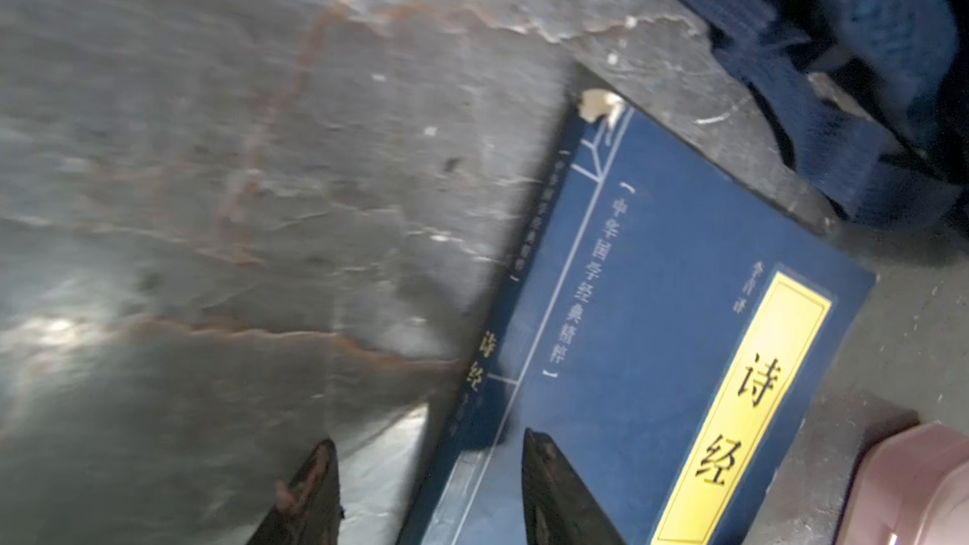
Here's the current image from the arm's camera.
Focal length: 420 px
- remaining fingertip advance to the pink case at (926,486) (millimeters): 58
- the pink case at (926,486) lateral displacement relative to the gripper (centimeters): 22.6 right
